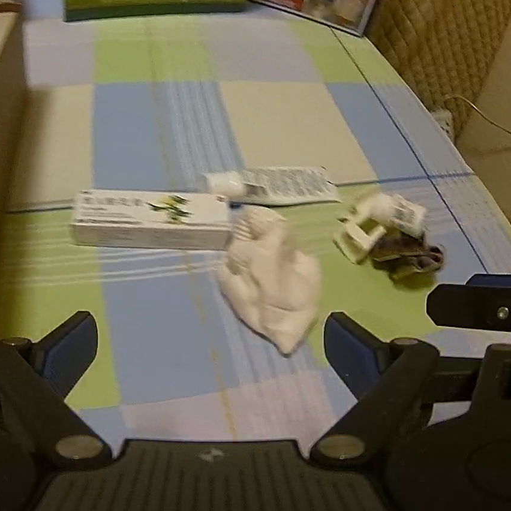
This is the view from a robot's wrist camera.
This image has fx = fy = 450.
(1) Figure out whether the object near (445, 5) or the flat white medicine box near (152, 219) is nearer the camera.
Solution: The flat white medicine box is the nearer one.
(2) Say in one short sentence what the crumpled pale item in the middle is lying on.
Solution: The crumpled pale item is lying on a checked cloth.
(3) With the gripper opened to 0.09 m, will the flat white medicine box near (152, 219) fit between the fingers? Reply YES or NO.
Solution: YES.
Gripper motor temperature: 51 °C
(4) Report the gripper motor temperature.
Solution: 51 °C
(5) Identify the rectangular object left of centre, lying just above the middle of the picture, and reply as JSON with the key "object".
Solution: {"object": "white box with a green plant design"}
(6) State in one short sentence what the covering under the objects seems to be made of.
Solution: It seems to be made of fabric.
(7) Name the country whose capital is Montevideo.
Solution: Uruguay
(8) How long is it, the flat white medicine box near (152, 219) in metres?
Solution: It comes to about 0.123 m.
